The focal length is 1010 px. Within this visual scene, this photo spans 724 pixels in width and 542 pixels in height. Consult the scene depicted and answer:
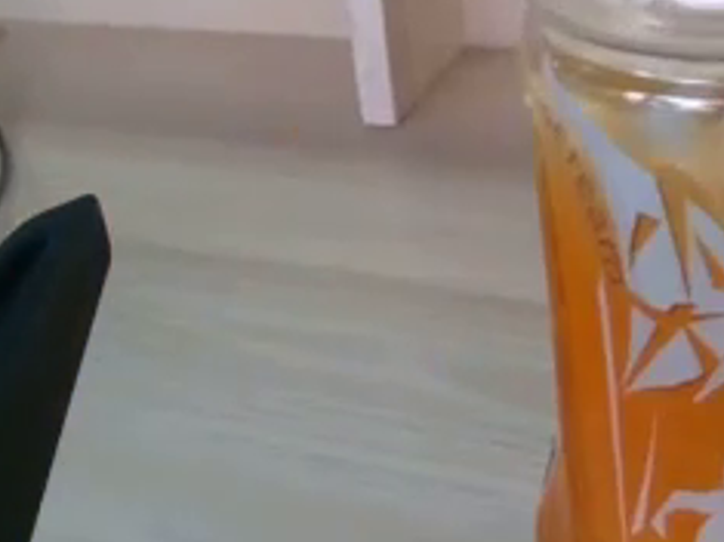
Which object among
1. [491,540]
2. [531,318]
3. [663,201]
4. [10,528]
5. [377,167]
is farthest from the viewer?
[377,167]

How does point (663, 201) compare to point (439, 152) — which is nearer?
point (663, 201)

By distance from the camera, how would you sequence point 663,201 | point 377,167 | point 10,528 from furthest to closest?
point 377,167, point 663,201, point 10,528

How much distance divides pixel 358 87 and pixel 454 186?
0.261 feet

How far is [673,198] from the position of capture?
144 mm

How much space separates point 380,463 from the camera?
280 millimetres

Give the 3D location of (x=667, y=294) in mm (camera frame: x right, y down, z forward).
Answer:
(48, 4, 154)

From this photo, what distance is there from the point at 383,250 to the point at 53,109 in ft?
0.815

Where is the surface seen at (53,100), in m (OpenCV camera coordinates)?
(-0.163, -0.091, 0.547)

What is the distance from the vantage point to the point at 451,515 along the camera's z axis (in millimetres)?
262

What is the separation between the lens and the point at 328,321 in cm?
33.8

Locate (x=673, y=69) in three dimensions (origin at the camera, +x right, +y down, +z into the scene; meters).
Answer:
(0.042, -0.027, 0.133)

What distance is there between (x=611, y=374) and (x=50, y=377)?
98 millimetres

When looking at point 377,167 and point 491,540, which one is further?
point 377,167

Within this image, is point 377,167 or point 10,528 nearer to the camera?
point 10,528

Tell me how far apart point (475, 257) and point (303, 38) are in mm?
251

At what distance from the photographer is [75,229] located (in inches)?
4.66

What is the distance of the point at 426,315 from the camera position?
0.332 metres

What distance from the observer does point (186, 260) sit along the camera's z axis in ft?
1.269

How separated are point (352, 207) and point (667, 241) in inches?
10.00

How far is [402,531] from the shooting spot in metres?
0.259

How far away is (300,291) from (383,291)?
0.030 metres

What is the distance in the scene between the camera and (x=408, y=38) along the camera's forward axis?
1.488 feet
